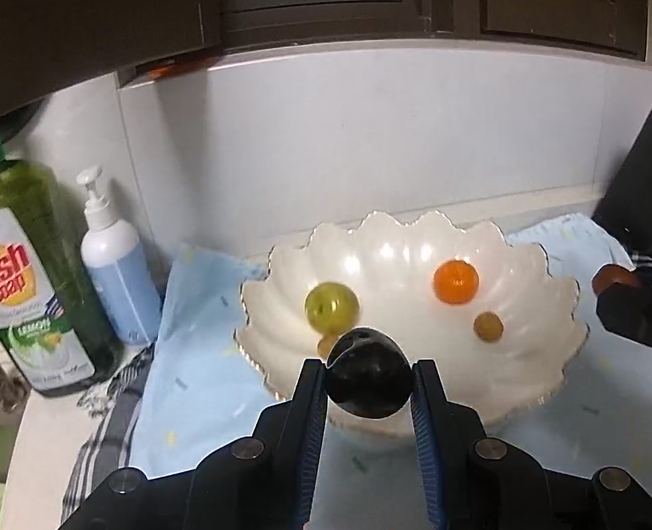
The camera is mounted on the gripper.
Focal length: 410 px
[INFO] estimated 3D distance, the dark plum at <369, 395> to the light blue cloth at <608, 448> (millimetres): 252
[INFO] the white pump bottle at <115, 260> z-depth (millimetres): 332
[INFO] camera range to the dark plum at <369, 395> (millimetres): 112
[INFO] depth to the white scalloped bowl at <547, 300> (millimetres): 322
